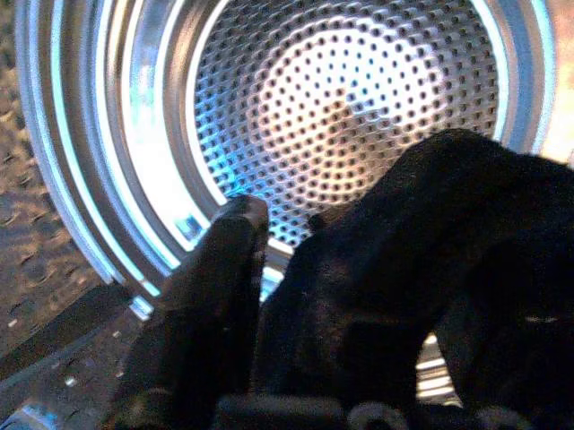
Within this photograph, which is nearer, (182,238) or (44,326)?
(44,326)

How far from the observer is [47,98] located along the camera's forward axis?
0.363 m

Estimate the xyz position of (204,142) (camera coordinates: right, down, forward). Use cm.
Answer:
(-9.8, -8.0, 42.5)

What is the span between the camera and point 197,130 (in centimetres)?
42.1

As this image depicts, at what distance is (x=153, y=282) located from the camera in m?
0.405

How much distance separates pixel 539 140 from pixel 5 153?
1.770ft

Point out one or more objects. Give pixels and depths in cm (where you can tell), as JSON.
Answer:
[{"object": "black garment", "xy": [430, 268]}, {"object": "drum", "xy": [340, 98], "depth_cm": 38.6}]

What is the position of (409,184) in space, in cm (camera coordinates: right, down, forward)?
(2.2, -0.5, 6.5)

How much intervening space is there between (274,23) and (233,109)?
10.0 centimetres

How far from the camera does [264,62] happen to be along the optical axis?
394mm

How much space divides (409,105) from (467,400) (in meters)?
0.351

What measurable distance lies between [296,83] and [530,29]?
21.6 cm

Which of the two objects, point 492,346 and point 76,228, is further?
point 76,228

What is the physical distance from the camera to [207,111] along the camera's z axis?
41.5 cm

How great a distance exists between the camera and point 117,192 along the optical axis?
0.402m

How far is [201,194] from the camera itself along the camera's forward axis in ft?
1.423

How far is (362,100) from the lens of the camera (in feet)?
1.249
